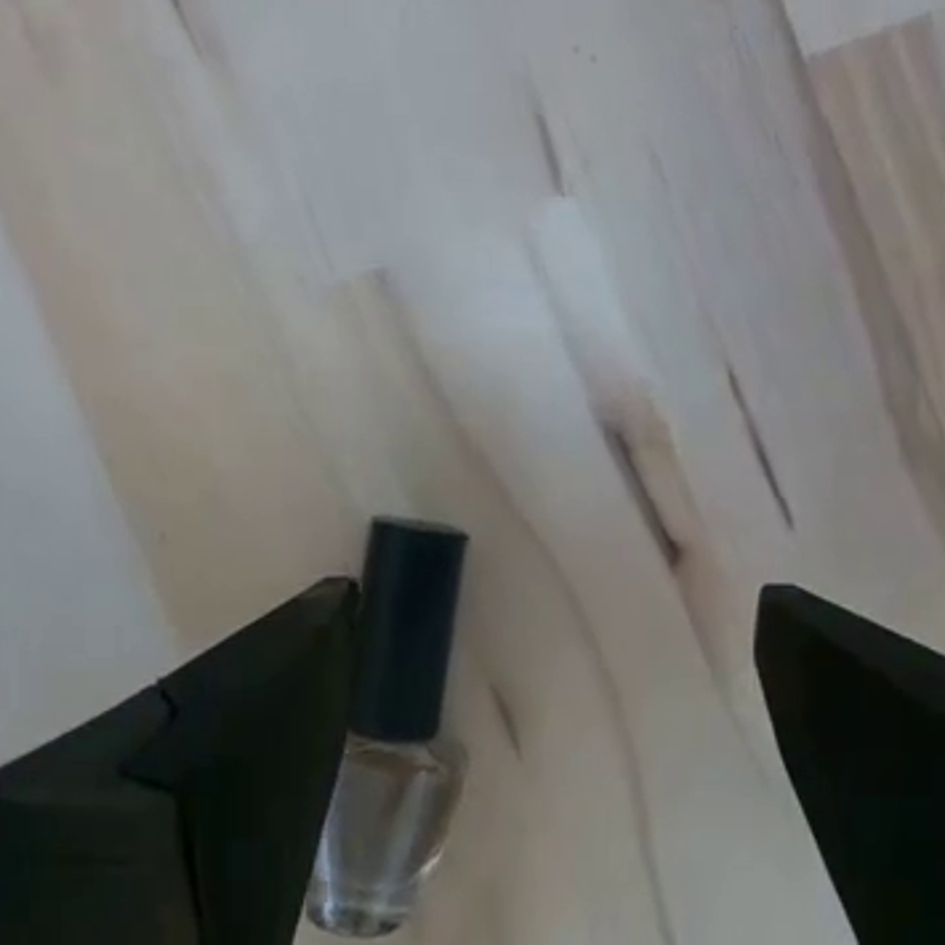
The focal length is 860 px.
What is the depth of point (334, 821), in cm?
13.5
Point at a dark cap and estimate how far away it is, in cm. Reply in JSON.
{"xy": [413, 557], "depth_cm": 13.3}
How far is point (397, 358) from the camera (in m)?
0.143
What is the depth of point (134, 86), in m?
0.140
